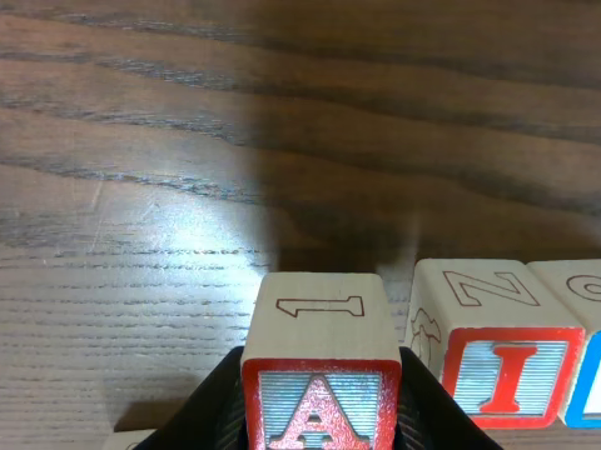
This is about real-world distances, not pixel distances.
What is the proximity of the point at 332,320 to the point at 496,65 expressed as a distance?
68 millimetres

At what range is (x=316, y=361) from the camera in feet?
0.242

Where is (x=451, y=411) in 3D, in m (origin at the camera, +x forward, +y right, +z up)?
(0.062, 0.024, -0.029)

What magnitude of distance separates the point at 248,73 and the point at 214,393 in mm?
67

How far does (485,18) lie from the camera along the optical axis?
87 millimetres

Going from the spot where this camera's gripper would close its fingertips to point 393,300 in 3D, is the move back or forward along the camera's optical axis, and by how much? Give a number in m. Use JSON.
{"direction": "forward", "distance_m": 0.019}

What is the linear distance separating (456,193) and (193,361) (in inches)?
3.59

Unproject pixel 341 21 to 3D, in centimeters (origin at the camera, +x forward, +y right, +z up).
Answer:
(8.8, 0.9, 4.4)

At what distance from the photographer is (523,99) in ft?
0.306

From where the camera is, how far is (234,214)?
0.106m

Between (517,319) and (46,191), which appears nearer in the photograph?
(517,319)

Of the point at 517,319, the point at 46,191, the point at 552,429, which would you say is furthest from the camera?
the point at 552,429

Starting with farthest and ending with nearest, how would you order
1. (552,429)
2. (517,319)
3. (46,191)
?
(552,429), (46,191), (517,319)

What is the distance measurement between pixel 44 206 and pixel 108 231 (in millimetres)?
17

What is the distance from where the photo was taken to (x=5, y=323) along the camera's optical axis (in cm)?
12.1

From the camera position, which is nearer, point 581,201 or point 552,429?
point 581,201

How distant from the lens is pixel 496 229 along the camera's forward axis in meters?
0.106

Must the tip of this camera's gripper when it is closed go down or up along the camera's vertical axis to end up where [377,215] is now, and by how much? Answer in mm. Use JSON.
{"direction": "up", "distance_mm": 36}

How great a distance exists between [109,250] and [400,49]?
89 mm

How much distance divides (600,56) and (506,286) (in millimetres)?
57

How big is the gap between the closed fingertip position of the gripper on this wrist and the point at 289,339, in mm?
21

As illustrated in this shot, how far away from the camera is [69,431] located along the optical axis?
0.138 meters

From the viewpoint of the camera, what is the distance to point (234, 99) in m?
0.095

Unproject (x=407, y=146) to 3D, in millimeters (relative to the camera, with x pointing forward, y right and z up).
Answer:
(98, 26, 19)

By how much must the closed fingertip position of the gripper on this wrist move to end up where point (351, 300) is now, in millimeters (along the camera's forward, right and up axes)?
(-6, 8, 17)

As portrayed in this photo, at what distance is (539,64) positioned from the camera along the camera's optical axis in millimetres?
90

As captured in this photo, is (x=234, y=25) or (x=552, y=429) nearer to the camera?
(x=234, y=25)
